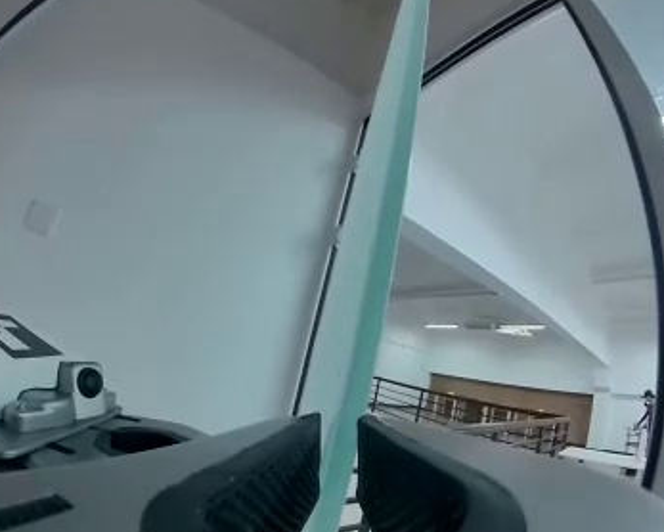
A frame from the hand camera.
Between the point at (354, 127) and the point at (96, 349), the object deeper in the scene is the point at (354, 127).
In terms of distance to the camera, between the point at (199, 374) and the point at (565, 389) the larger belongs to the point at (565, 389).
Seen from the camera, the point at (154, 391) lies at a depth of 73.3 centimeters.
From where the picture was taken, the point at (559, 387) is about 445.4 centimeters away.
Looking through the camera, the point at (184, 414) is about 76.5 centimeters away.
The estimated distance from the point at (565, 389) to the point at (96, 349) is 676.5 centimeters.
